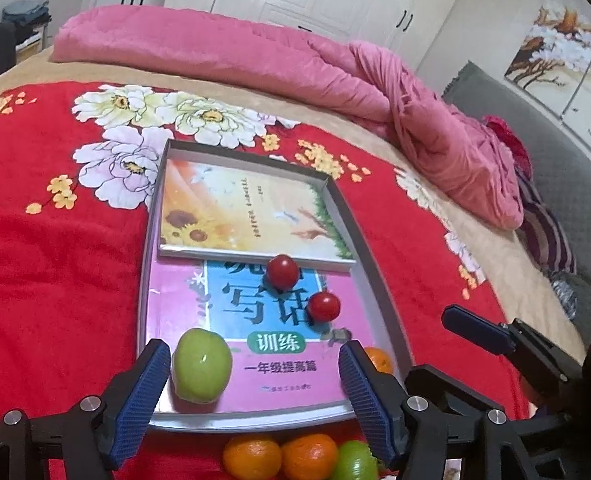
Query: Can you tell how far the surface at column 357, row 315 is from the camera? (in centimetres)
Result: About 28.7cm from the camera.
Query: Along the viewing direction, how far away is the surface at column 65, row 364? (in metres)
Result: Around 0.138m.
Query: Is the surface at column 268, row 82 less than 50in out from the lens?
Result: yes
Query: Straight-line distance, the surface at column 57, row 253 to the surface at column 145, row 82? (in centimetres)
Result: 45.1cm
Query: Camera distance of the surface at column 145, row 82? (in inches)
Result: That's 18.6in.
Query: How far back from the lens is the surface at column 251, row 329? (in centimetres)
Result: Around 22.3cm.
